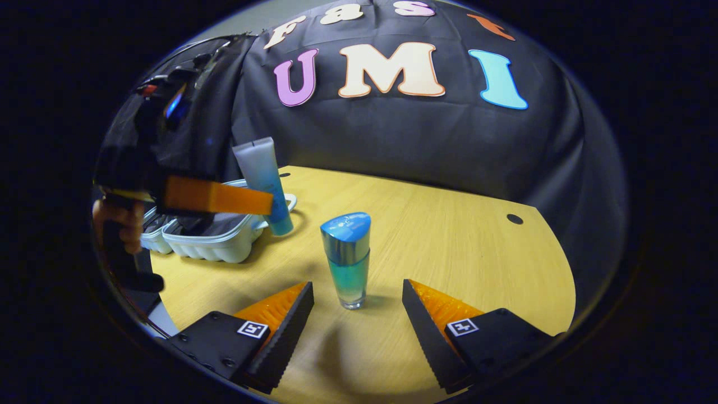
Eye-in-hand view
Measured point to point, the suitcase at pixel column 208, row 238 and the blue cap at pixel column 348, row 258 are 0.245 metres apart.
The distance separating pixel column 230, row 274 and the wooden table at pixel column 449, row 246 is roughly 0.409 metres.
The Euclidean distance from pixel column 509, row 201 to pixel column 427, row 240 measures 0.417 metres.
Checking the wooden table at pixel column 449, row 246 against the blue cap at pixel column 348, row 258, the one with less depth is the blue cap.
